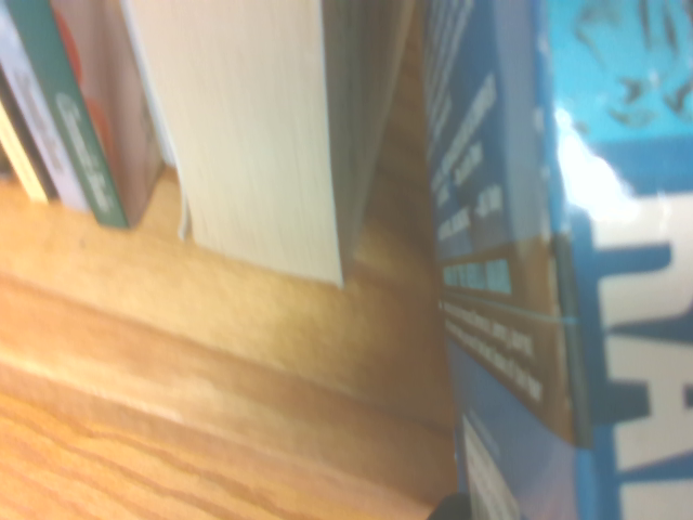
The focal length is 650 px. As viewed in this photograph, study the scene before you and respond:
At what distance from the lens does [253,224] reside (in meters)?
0.158

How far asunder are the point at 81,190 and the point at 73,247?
0.047 feet

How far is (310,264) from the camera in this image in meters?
0.167

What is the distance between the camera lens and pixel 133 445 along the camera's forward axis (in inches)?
18.34

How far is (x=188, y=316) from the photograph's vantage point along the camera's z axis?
0.518ft

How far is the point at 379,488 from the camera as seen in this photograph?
14.9 centimetres

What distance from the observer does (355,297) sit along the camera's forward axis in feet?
0.566

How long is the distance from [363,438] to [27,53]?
0.351 ft

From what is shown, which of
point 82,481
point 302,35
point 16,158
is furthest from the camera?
point 82,481

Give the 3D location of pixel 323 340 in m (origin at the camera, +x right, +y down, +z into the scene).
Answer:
(-0.006, 0.022, 0.164)

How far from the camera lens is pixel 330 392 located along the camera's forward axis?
15.7 centimetres

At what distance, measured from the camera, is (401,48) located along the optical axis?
0.734 ft

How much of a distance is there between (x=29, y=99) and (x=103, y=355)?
0.057 m

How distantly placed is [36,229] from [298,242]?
6.3cm

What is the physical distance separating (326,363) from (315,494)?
0.099ft

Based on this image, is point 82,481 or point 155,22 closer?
point 155,22

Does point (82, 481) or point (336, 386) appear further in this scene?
point (82, 481)

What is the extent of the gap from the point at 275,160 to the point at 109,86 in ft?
0.126

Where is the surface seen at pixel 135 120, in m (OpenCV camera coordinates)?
(-0.050, -0.031, 0.156)

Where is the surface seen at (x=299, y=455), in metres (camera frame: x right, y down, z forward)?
(-0.011, 0.045, 0.147)

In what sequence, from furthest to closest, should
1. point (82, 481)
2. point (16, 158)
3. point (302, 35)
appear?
point (82, 481), point (16, 158), point (302, 35)

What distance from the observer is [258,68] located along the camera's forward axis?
12.3 cm
